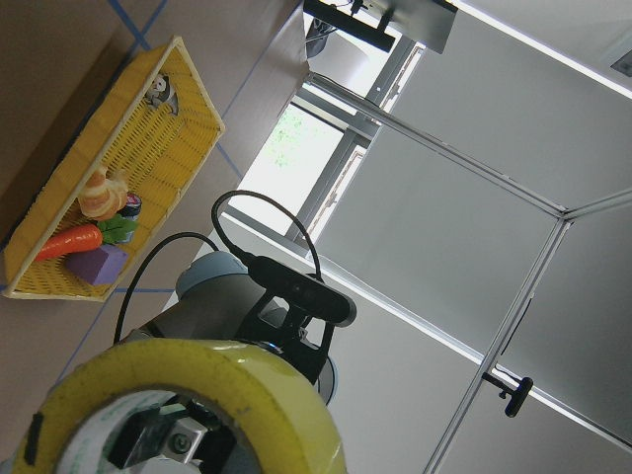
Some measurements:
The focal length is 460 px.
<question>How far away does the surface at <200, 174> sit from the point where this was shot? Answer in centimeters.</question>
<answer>about 108.6 centimeters</answer>
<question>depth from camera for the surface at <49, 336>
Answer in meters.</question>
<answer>about 0.836 meters</answer>
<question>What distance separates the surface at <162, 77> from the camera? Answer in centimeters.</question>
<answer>about 67.3 centimeters</answer>
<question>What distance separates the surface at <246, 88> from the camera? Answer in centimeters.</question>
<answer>about 105.7 centimeters</answer>
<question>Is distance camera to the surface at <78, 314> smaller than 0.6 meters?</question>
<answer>no</answer>
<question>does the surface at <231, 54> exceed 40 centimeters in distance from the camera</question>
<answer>yes</answer>
